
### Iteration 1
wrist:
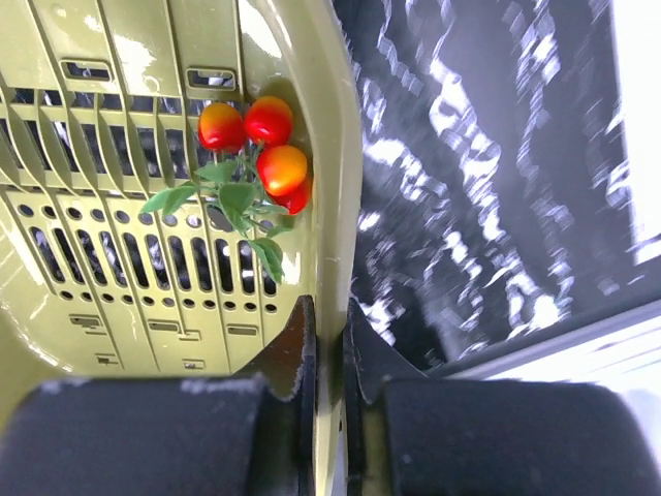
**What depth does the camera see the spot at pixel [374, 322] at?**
388 mm

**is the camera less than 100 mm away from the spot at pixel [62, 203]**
No

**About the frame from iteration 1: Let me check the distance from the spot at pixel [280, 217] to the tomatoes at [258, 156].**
46 mm

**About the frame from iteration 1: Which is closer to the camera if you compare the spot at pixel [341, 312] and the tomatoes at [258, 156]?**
The spot at pixel [341, 312]


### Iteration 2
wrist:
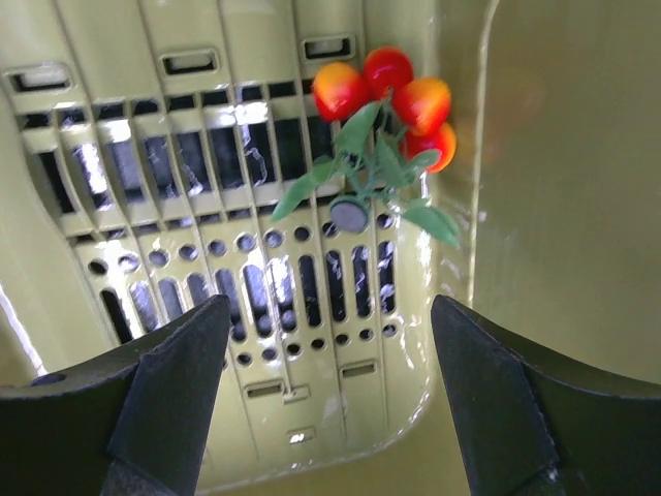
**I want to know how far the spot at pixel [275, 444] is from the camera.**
285 mm

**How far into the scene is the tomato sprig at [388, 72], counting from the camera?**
180 mm

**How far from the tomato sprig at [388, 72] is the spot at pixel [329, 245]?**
96 mm

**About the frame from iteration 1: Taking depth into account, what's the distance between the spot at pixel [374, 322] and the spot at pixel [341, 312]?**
276 mm

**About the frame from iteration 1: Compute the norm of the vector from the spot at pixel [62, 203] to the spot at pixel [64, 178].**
20 mm

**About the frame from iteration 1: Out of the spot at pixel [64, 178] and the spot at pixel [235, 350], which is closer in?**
The spot at pixel [64, 178]

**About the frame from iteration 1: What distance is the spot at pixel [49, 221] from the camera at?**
285 mm

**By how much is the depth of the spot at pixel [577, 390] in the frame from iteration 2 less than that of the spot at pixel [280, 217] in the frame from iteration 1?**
208 mm

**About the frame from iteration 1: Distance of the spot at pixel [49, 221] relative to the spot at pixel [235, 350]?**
165 mm

